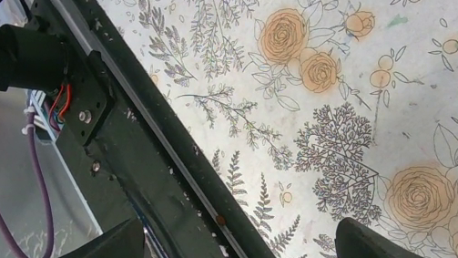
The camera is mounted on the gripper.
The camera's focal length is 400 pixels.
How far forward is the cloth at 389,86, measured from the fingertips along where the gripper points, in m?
That'd be 0.118 metres.
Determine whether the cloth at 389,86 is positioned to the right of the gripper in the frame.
Yes
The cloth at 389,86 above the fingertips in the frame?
Yes.
